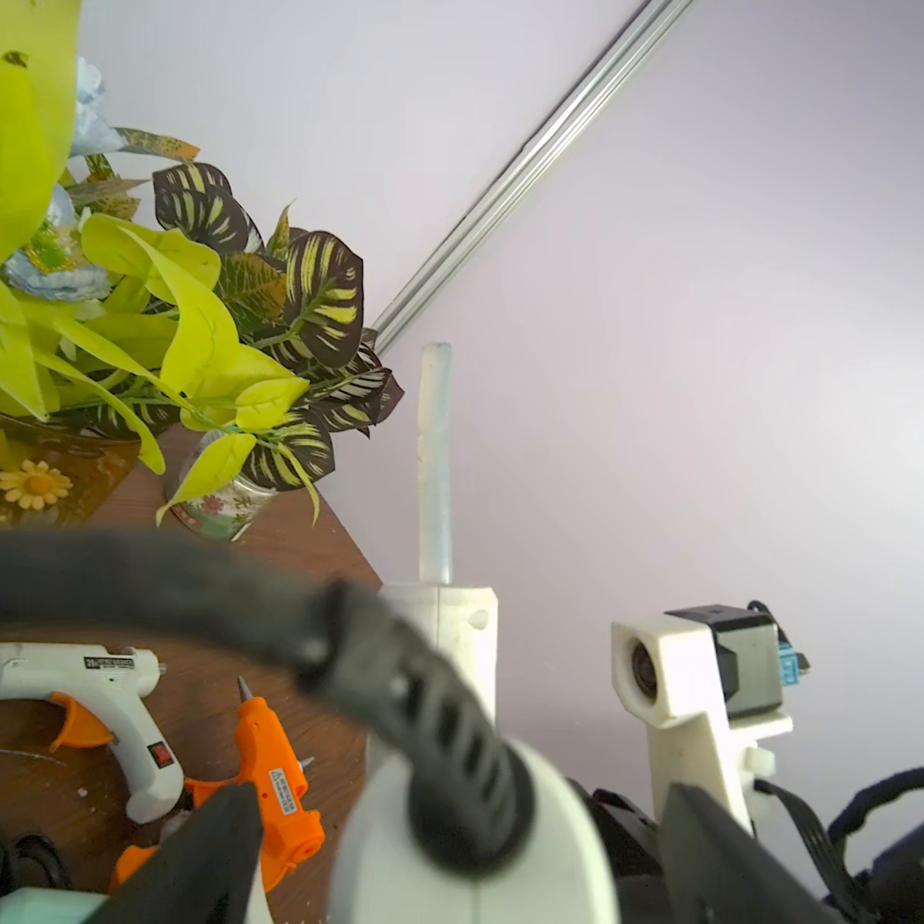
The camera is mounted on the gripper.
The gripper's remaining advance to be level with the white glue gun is sixteen centimetres.
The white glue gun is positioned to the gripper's left.
